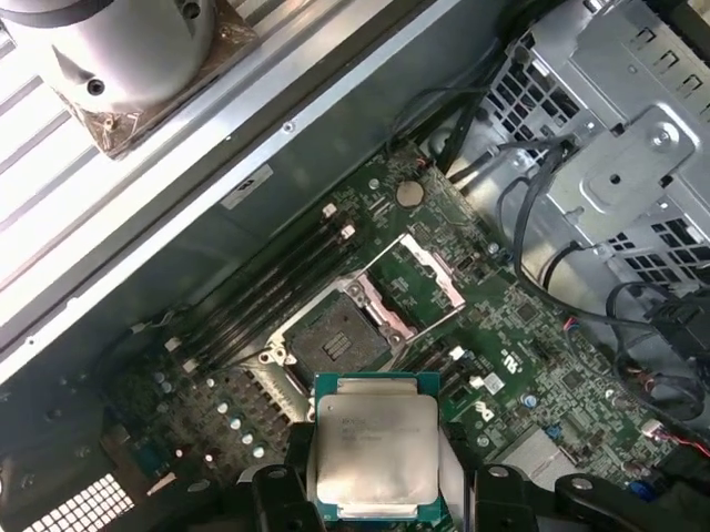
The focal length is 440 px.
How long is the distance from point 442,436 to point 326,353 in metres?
0.18

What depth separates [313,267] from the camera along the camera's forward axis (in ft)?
1.07

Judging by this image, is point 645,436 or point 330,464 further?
point 645,436

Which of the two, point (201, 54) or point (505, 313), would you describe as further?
point (201, 54)

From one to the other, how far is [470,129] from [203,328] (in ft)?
0.85

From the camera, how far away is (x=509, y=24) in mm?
283

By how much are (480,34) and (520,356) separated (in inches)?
8.72

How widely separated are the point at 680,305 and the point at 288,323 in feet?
0.82

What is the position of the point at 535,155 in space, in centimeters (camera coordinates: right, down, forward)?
(13.8, -8.7, 33.1)

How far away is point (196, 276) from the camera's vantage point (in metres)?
0.29

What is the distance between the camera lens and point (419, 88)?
0.927 feet

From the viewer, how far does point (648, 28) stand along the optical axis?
0.827ft

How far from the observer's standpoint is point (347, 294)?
32.2 centimetres

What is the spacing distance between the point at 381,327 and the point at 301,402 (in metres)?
0.08

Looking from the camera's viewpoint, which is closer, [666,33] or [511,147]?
[666,33]

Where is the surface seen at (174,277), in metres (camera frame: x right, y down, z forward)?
(-0.106, 0.004, 0.261)

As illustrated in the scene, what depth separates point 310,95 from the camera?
185 mm

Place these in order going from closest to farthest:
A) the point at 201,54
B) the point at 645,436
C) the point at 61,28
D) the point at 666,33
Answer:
the point at 666,33
the point at 61,28
the point at 645,436
the point at 201,54

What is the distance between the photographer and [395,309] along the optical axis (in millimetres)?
325

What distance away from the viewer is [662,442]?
0.31m

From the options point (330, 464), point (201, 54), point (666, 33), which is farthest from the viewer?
point (201, 54)

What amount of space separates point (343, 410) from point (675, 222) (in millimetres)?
234

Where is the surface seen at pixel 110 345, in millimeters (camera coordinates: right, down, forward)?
(-152, 47, 274)
